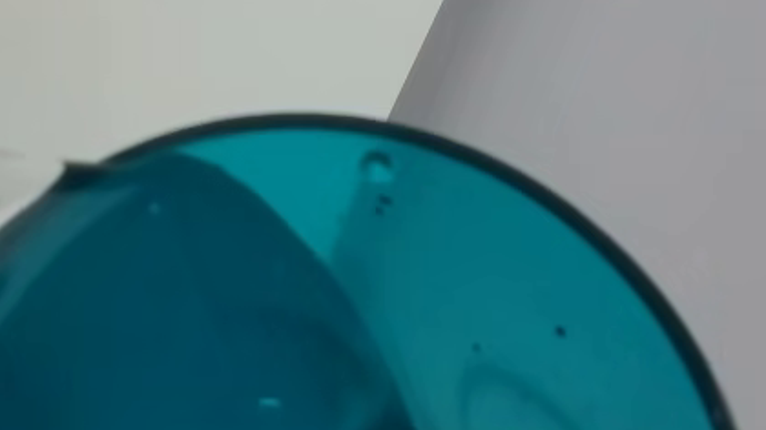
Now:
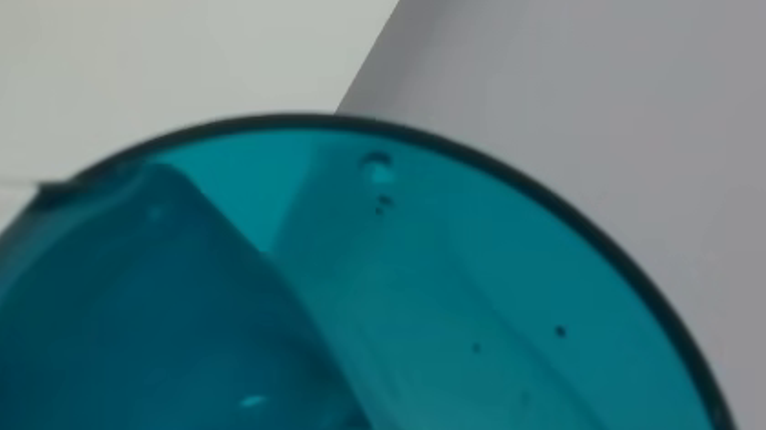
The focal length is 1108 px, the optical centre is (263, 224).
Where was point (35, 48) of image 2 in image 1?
[93, 56]
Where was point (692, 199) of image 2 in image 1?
out of view
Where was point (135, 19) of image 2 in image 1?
[189, 18]
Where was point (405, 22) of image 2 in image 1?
out of view
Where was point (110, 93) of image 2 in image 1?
[171, 94]
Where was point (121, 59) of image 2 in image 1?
[178, 59]
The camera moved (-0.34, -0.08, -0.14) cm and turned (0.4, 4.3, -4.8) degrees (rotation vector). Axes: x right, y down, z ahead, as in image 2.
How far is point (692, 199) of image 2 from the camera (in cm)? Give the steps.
Match in image 1: out of view, so can't triangulate
Depth by eye ≈ 42.3 cm
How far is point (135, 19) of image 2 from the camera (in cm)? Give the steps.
Match in image 1: (189, 18)
Lens distortion: small
With the camera's turn undone = (189, 18) rotated by (-0.4, -4.3, 4.8) degrees = (122, 16)
Disparity in x = 122 − 135 = -13 px
Pixels from centre = 122 − 263 = -141 px
Depth = (focal length × move right − pixels from centre × move ahead) ÷ disparity = (1108 × (-0.34) − (-141) × (-0.14)) ÷ (-13) = (-376.72 − 19.74) ÷ (-13) = -396.46 ÷ (-13) = 30.5 cm
